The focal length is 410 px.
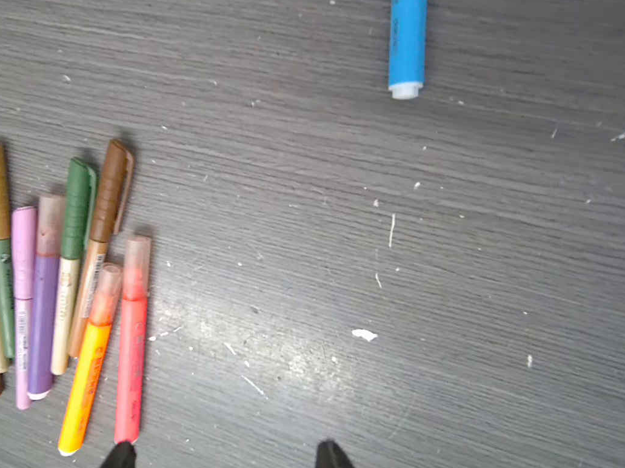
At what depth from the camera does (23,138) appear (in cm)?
23.7

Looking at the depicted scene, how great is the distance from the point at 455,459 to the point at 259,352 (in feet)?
0.40

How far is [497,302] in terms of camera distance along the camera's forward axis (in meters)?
0.23

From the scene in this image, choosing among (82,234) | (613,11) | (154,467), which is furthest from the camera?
(154,467)

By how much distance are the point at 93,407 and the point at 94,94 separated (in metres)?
0.20

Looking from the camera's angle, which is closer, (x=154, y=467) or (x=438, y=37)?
(x=438, y=37)

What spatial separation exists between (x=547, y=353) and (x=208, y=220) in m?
0.19

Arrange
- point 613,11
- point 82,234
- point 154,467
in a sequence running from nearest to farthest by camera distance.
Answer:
point 613,11
point 82,234
point 154,467

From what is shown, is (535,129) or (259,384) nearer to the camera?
(535,129)

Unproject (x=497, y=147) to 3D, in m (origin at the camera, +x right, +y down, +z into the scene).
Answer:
(0.086, -0.040, 0.218)

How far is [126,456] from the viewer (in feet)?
0.23

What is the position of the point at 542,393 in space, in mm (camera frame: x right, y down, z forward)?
(114, 77, 237)

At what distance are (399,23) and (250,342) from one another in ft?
0.58

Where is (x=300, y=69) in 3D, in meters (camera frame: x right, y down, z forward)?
(-0.008, -0.082, 0.218)

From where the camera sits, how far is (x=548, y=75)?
211 millimetres

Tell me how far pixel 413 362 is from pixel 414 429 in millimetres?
38

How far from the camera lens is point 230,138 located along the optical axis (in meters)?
0.23

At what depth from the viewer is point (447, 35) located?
211mm

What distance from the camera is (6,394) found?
0.887 ft

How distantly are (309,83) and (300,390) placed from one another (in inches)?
6.50

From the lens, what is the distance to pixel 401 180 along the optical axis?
0.22 metres

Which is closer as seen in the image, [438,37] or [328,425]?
[438,37]

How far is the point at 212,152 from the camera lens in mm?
229
